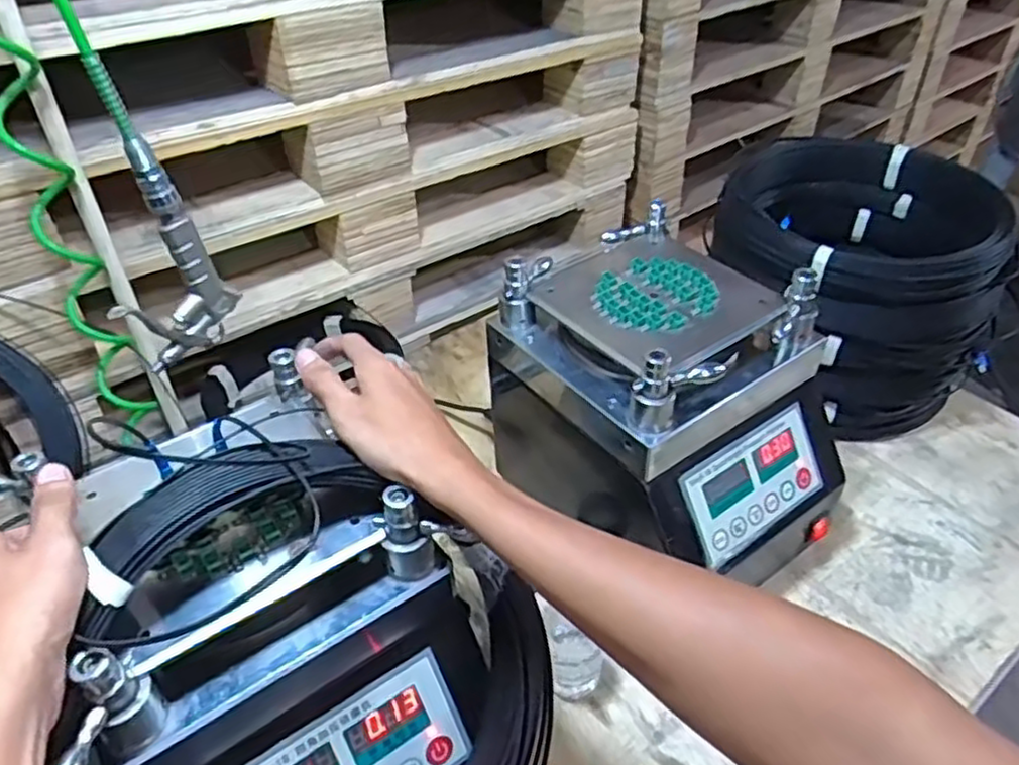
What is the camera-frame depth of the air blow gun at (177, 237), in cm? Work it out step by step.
Edges: (125, 139), (229, 314)
Physical size across the line of sight ≈ 15.8 cm
Size in the image = √((229 − 125)² + (314 − 139)²) = 204 px
Focal length ≈ 720 px
Depth = focal length × physical size ÷ size in the image = 720 × 15.8 ÷ 204 = 55.8 cm
